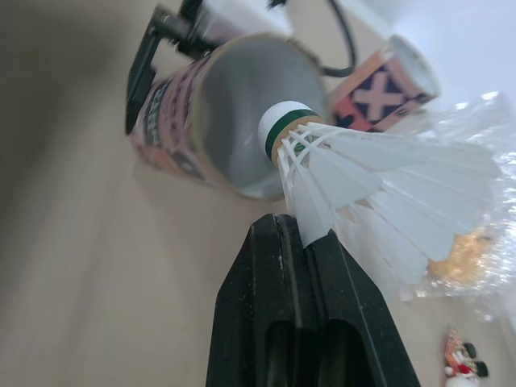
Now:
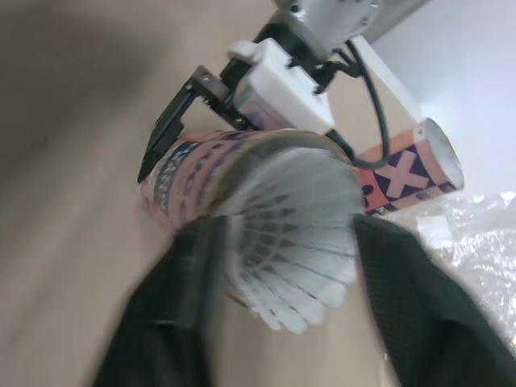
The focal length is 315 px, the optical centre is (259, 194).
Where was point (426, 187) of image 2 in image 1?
[403, 102]
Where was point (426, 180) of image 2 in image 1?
[402, 95]
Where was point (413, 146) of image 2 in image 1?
[384, 65]
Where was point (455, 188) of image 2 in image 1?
[431, 96]
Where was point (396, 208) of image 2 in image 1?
[380, 130]
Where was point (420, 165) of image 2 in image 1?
[393, 82]
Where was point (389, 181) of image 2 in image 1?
[367, 105]
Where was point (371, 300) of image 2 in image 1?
on the gripper
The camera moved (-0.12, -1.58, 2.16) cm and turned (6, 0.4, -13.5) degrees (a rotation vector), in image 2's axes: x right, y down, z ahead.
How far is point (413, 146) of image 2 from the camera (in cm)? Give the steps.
Match in image 1: (384, 65)
Lens distortion: small
With the camera's turn undone = (384, 65) rotated by (-6, -0.4, 13.5) degrees = (400, 133)
Disparity in x = 400 - 413 = -13 px
Pixels from centre = 400 - 259 = 141 px
Depth = (focal length * move right - pixels from centre * move ahead) / disparity = (315 * (-0.12) - 141 * 2.16) / (-13) = (-37.8 - 304.56) / (-13) = -342.36 / (-13) = 26.3 cm
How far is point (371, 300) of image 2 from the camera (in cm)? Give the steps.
Match in image 1: it moves with the camera, so can't triangulate
Estimated depth ~ 8.8 cm
